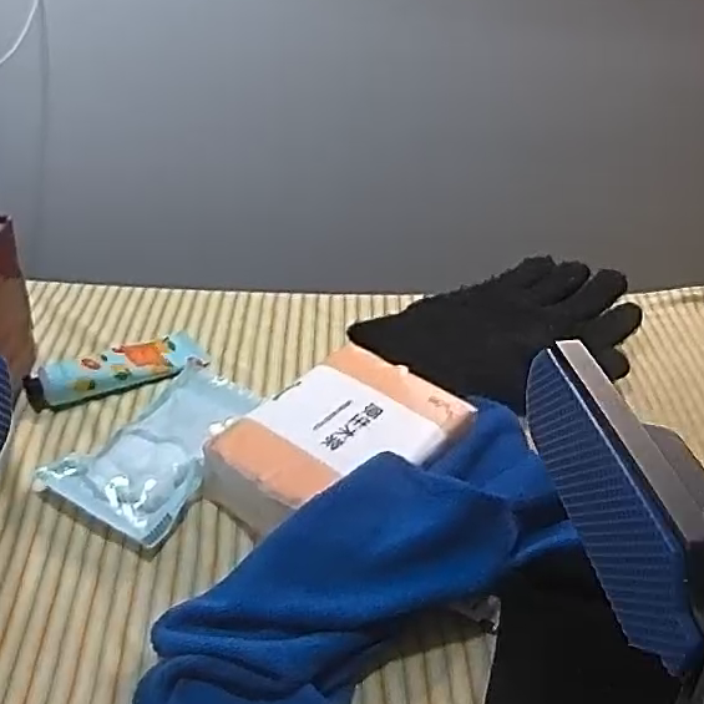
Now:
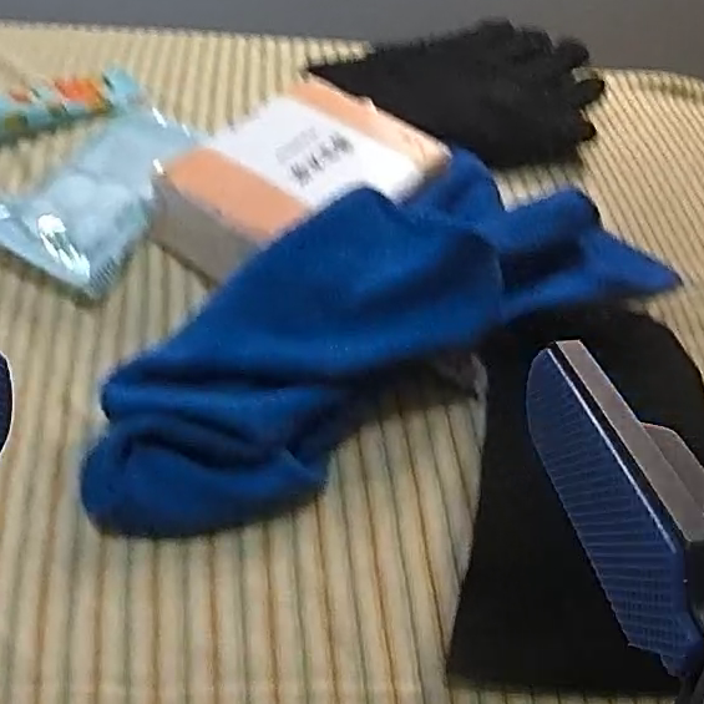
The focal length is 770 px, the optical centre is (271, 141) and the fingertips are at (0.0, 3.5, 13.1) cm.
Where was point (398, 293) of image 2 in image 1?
[415, 549]
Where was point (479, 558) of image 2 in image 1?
out of view
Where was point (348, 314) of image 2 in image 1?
[370, 569]
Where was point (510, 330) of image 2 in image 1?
[522, 571]
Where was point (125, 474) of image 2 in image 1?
[169, 701]
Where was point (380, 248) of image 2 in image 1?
[400, 510]
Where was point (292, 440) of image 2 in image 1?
[316, 677]
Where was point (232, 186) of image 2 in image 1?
[271, 456]
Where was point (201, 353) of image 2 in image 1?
[238, 604]
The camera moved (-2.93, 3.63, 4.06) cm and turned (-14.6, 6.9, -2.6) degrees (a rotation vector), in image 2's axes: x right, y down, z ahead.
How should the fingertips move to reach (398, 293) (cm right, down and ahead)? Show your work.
Same point in image 1: (415, 549)
Lens distortion: too large to triangulate
Depth ≈ 27.3 cm
Right of the camera = (x - centre x) · depth / focal length = (398 - 271) · 27.3 / 770 = 4.5 cm
Down from the camera = (y - centre y) · depth / focal length = (293 - 141) · 27.3 / 770 = 5.4 cm
From the fingertips = (right, down, depth) - fingertips = (4.5, 5.4, 27.3) - (0.0, 3.5, 13.1) = (4.5, 1.9, 14.2) cm
Between the fingers? no
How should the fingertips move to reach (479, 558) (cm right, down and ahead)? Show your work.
Same point in image 1: out of view, so can't triangulate
Depth ≈ 21.5 cm
Right of the camera ≈ 6.7 cm
Down from the camera ≈ 13.4 cm
From the fingertips = (right, down, depth) - fingertips = (6.7, 13.4, 21.5) - (0.0, 3.5, 13.1) = (6.7, 9.9, 8.4) cm
Between the fingers? no
